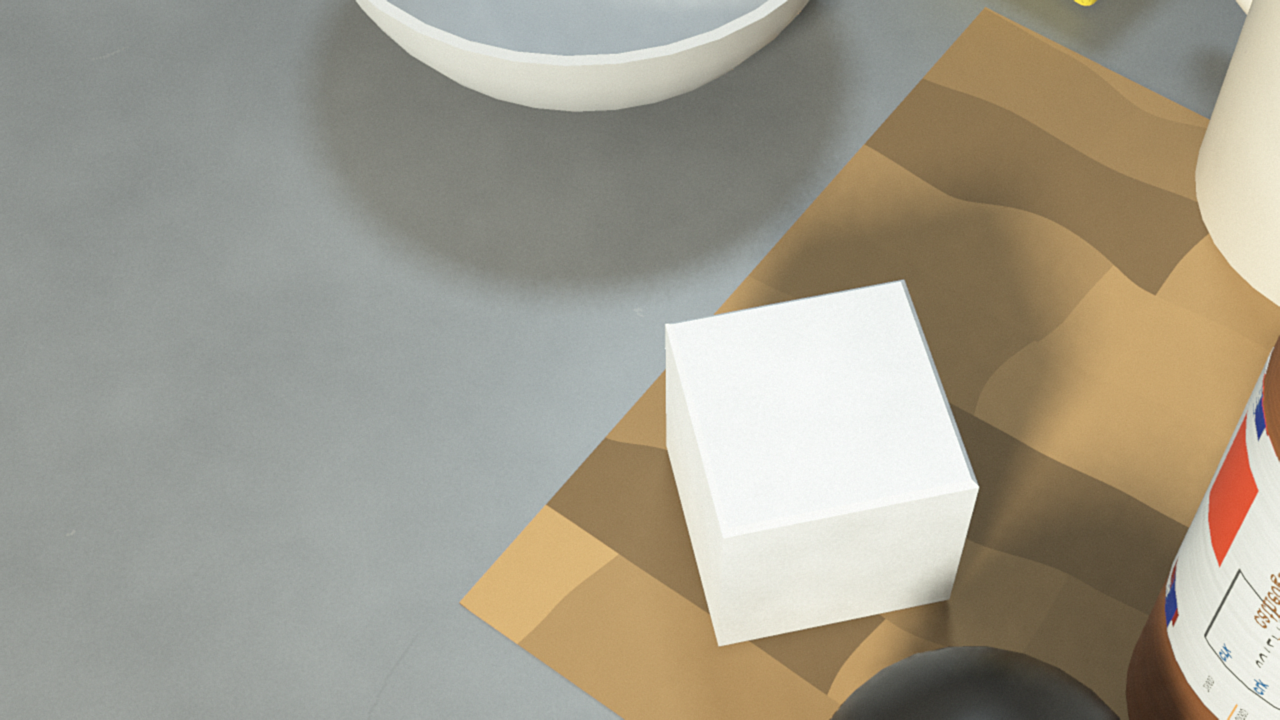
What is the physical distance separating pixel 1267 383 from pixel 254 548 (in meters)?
0.226

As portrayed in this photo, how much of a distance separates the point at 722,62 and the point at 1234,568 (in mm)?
184

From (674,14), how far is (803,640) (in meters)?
0.183

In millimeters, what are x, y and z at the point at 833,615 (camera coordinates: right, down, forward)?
(42, 55, 415)

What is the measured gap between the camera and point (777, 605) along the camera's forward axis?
0.405 m

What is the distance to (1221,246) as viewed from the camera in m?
0.472

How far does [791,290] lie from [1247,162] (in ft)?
0.361

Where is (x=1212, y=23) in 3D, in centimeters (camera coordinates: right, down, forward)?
(15.3, -9.0, 51.6)

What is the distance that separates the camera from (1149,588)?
0.423 meters

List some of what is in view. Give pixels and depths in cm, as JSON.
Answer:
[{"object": "block", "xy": [815, 461], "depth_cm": 38.2}]

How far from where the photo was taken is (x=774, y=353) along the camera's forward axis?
39.7cm

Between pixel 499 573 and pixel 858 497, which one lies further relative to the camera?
pixel 499 573

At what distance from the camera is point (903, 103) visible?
0.501m

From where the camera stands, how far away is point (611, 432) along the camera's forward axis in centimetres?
44.7

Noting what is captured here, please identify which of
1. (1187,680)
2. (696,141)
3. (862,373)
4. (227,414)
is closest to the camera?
(1187,680)

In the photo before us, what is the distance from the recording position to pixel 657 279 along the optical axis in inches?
18.58

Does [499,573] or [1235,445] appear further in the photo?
[499,573]

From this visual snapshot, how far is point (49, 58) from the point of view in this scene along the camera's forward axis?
515 millimetres
